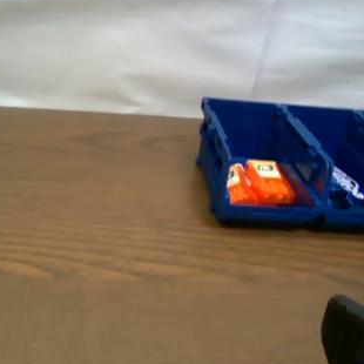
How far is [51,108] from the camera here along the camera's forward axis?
57.3cm

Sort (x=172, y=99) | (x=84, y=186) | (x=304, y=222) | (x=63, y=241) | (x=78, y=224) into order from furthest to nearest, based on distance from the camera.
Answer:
1. (x=172, y=99)
2. (x=84, y=186)
3. (x=304, y=222)
4. (x=78, y=224)
5. (x=63, y=241)

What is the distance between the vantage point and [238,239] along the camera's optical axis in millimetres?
388

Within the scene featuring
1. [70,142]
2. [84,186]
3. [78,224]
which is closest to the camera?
[78,224]

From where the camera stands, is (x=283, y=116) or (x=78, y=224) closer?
(x=78, y=224)

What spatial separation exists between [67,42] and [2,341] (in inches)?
16.34

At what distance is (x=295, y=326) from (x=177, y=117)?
38.6 centimetres

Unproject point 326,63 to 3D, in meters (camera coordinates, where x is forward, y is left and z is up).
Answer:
(0.595, -0.213, 0.176)

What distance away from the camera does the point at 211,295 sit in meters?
0.321

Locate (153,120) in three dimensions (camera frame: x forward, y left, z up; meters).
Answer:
(0.600, 0.047, 0.097)

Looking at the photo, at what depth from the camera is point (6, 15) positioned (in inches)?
19.44

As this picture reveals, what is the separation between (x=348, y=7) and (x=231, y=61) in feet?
0.553

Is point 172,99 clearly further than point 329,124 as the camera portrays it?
Yes

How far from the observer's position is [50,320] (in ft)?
0.895

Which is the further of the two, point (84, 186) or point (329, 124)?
point (329, 124)

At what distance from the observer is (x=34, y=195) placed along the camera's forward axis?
1.290 ft

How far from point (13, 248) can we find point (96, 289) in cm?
8.9

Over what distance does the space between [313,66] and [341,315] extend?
56.5cm

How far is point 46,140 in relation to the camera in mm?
497

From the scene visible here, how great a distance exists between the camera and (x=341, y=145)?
52.1 cm

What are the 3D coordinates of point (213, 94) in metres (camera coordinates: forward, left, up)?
(0.596, -0.046, 0.135)

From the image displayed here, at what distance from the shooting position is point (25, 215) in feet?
1.198

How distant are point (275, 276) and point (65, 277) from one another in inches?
7.23
